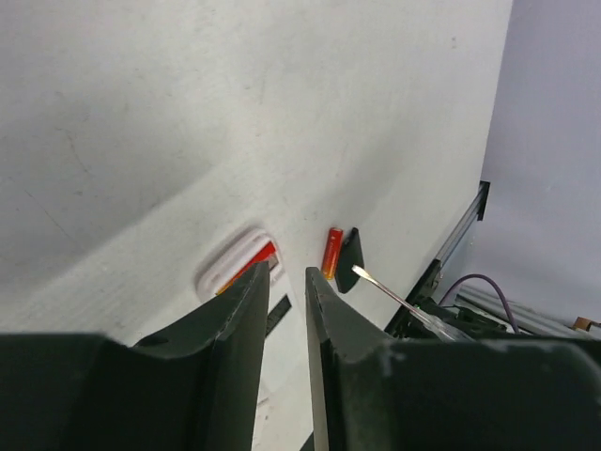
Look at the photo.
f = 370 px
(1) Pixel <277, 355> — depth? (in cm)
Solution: 29.5 centimetres from the camera.
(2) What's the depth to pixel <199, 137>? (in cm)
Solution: It's roughly 17.1 centimetres from the lens.
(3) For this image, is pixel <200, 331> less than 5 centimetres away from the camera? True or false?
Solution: False
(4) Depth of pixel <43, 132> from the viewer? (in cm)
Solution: 12.3 centimetres from the camera.
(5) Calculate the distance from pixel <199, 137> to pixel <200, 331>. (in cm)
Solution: I'd say 11.4 centimetres.
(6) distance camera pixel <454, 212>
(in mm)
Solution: Somewhere near 582 millimetres.
